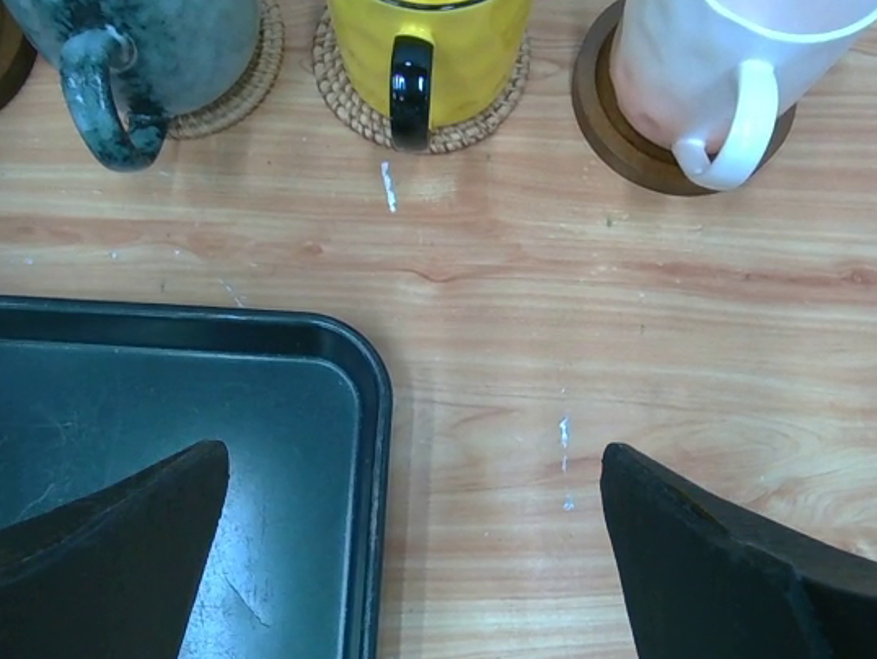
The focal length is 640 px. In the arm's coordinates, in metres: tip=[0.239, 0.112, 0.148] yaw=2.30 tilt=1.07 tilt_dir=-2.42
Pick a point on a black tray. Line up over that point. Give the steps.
Black tray: pixel (54, 397)
Where the gripper would land: (416, 483)
Error right in the image ~ -0.164 m
Error up in the image ~ 0.036 m
Image right, in the arm's axes = (cos(yaw), sin(yaw)) = (cos(2.30), sin(2.30)) = (-0.666, 0.746)
Image up, in the arm's axes = (-sin(yaw), cos(yaw)) = (-0.746, -0.666)
Move = error right * image right + error up * image up = -0.164 * (-0.666, 0.746) + 0.036 * (-0.746, -0.666) = (0.082, -0.146) m
New position = tip + move = (0.239, 0.112) + (0.082, -0.146) = (0.321, -0.034) m
Distance to move = sqrt(0.082**2 + (-0.146)**2) = 0.167 m
Lined up to begin with (within 0.02 m)? 0.167 >= 0.02, so no
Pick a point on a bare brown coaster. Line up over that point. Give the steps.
Bare brown coaster: pixel (336, 88)
Where the gripper would land: (416, 483)
Error right in the image ~ -0.042 m
Error up in the image ~ 0.189 m
Image right, in the arm's axes = (cos(yaw), sin(yaw)) = (cos(2.30), sin(2.30)) = (-0.666, 0.746)
Image up, in the arm's axes = (-sin(yaw), cos(yaw)) = (-0.746, -0.666)
Move = error right * image right + error up * image up = -0.042 * (-0.666, 0.746) + 0.189 * (-0.746, -0.666) = (-0.113, -0.157) m
New position = tip + move = (0.239, 0.112) + (-0.113, -0.157) = (0.126, -0.045) m
Distance to move = sqrt((-0.113)**2 + (-0.157)**2) = 0.193 m
Lined up to begin with (within 0.02 m)? 0.193 >= 0.02, so no
